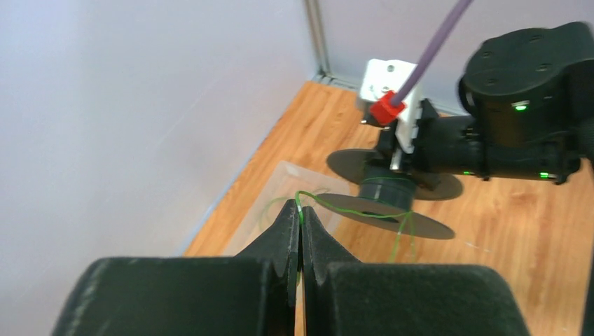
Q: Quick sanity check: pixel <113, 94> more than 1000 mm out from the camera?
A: no
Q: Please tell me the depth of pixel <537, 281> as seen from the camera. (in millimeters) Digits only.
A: 508
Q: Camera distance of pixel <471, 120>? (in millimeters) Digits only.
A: 268
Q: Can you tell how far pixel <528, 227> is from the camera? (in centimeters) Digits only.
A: 55.6
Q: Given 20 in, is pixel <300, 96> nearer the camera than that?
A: no
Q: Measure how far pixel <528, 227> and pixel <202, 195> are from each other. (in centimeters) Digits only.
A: 66.4
